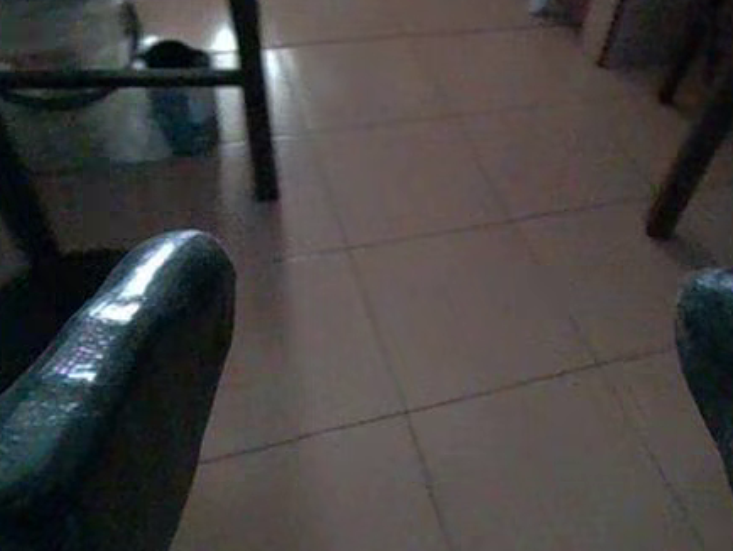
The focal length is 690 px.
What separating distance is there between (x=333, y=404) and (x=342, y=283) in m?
0.18

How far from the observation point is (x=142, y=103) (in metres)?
1.00

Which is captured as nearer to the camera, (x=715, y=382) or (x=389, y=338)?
(x=715, y=382)

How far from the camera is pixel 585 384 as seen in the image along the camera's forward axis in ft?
2.91

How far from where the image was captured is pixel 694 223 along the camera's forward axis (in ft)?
3.47

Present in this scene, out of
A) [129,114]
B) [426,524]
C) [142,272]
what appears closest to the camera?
[142,272]

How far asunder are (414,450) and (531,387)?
0.571 feet

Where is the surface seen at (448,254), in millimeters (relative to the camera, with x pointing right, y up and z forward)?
(121, 31, 998)

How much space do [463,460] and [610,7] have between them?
2.947ft

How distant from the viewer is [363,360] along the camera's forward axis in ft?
2.94

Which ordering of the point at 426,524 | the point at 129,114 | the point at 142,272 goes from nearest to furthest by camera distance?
1. the point at 142,272
2. the point at 426,524
3. the point at 129,114

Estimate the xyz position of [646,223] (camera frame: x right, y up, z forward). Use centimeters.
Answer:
(43.8, 8.0, 104.7)

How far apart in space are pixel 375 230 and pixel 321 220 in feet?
0.27

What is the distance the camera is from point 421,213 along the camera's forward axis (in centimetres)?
104.4

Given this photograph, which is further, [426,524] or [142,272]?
[426,524]

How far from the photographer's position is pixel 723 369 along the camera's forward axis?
0.09 meters

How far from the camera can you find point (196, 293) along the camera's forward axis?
88 mm

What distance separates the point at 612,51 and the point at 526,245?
21.06 inches

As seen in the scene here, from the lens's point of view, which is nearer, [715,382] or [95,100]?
[715,382]

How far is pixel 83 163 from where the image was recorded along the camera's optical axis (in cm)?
102.0

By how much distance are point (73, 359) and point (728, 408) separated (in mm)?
78

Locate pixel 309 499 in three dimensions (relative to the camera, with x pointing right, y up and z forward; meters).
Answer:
(-0.062, -0.253, 0.799)

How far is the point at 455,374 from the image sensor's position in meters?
0.89
